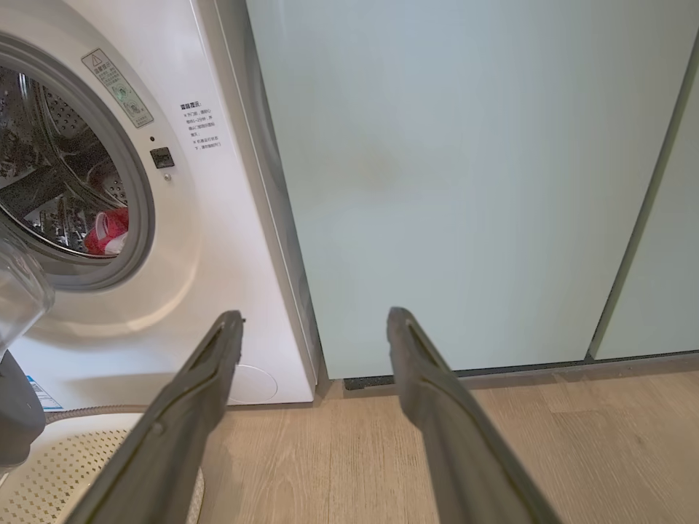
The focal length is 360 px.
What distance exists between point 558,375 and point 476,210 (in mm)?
421

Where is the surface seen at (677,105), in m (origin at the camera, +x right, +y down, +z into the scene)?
(0.338, -0.161, 0.387)

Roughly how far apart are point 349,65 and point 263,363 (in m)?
0.45

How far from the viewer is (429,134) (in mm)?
386

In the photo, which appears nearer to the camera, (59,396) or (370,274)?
(370,274)

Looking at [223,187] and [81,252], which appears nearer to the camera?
[223,187]

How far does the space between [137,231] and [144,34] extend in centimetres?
23.5

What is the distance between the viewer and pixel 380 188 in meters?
0.42

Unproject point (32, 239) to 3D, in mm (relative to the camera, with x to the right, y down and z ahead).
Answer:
(-504, -37, 507)

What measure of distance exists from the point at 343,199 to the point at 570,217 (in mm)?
273

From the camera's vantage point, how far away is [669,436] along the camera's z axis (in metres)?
0.56

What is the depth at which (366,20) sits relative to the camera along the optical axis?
0.33 m

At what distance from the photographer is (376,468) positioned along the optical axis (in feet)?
1.82

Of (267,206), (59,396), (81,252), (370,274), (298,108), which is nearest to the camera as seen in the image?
(298,108)

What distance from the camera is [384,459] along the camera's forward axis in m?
0.56

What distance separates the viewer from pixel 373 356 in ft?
1.88

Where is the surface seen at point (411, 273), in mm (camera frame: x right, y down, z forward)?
(80, 16, 485)

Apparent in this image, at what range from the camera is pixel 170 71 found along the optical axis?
325mm

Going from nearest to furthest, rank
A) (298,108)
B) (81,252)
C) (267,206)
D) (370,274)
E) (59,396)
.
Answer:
1. (298,108)
2. (267,206)
3. (370,274)
4. (81,252)
5. (59,396)

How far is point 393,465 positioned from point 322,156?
47.1 cm

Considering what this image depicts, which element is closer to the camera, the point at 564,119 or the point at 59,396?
the point at 564,119

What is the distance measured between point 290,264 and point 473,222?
23.8 centimetres

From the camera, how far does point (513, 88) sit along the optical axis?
36.7 cm
